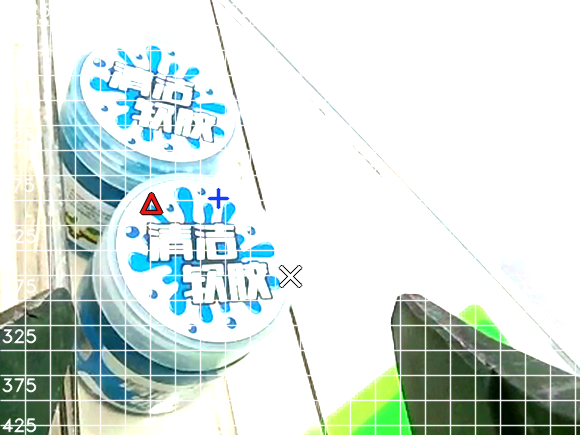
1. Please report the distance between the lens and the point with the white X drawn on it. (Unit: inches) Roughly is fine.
The camera is 8 in from the point with the white X drawn on it.
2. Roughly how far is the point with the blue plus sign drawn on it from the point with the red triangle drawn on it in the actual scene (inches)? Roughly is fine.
About 1 in.
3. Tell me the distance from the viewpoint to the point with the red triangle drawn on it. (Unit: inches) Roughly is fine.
I'd say 7 in.
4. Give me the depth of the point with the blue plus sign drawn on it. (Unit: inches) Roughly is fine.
Looks like 8 in.
